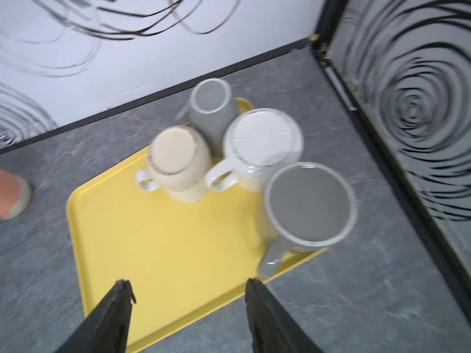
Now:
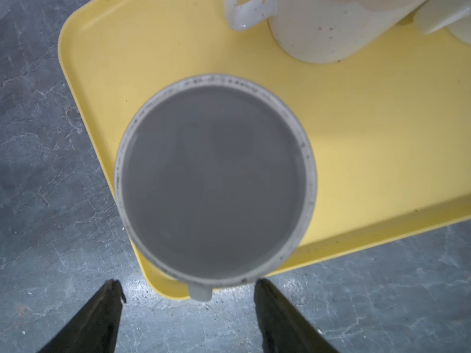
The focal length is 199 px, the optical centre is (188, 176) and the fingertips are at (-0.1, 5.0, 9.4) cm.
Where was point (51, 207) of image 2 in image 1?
[42, 297]
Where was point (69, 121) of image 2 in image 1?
[65, 239]
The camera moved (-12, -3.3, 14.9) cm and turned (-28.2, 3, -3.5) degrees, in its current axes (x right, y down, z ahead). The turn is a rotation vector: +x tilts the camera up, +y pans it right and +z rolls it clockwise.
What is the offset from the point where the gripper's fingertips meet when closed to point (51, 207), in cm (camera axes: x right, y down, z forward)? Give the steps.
Same point in image 1: (42, 297)
Lens distortion: small, but non-square pixels can throw off triangulation
Depth by eye ~ 22.2 cm
Right of the camera ~ -15.3 cm
Down from the camera ~ 3.3 cm
From the fingertips = (right, down, depth) - fingertips = (-15.3, 3.3, 22.2) - (-0.1, 5.0, 9.4) = (-15.2, -1.7, 12.8) cm
Would closing now pinch that exact spot? no
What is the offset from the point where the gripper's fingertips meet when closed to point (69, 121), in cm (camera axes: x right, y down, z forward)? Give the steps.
Same point in image 1: (65, 239)
Lens distortion: small, but non-square pixels can throw off triangulation
Depth by eye ~ 20.7 cm
Right of the camera ~ -12.3 cm
Down from the camera ~ -5.4 cm
From the fingertips = (right, down, depth) - fingertips = (-12.3, -5.4, 20.7) - (-0.1, 5.0, 9.4) = (-12.2, -10.4, 11.3) cm
Would closing now pinch that exact spot? no
